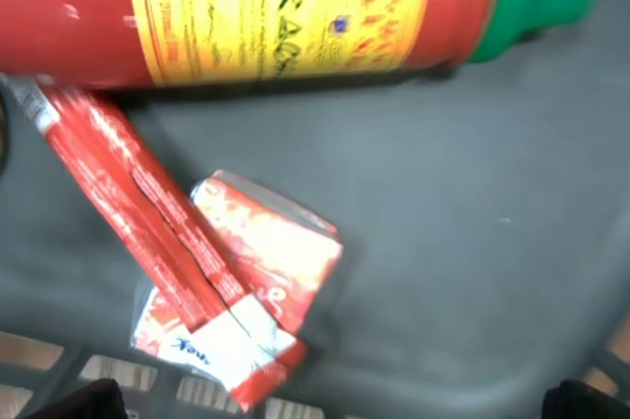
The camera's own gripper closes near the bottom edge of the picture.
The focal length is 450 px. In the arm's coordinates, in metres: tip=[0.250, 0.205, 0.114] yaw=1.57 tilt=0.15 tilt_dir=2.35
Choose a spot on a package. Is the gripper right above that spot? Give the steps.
Package: pixel (280, 240)
Going straight down, the gripper lands at: (317, 274)
Offset right in the picture ≈ -0.012 m
Offset up in the picture ≈ 0.013 m
Picture right, in the arm's axes = (cos(yaw), sin(yaw)) = (cos(1.57), sin(1.57)) = (0.001, 1.000)
Picture up, in the arm's axes = (-sin(yaw), cos(yaw)) = (-1.000, 0.001)
Move = offset right × picture right + offset up × picture up = -0.012 × (0.001, 1.000) + 0.013 × (-1.000, 0.001) = (-0.013, -0.012) m
Target = tip + move = (0.250, 0.205) + (-0.013, -0.012) = (0.237, 0.193) m
Length of the move = √((-0.013)² + (-0.012)²) = 0.018 m
Lined up (within 0.02 m)? 0.018 < 0.02, so yes
